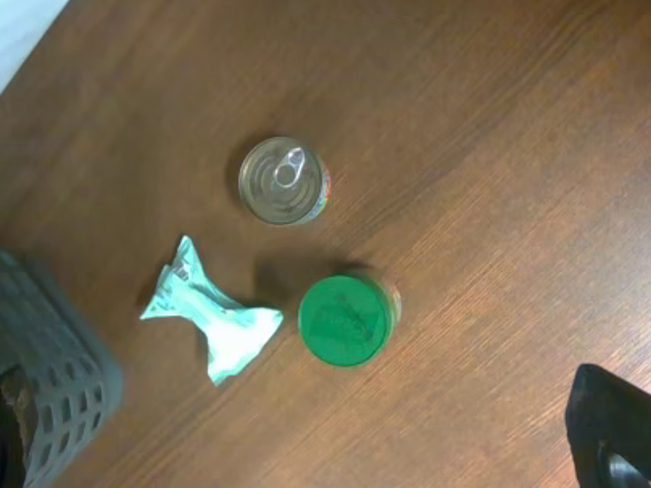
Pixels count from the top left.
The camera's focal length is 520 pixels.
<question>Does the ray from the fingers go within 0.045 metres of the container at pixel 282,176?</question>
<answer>no</answer>
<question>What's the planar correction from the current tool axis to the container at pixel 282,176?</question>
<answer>left by 0.021 metres and down by 0.096 metres</answer>
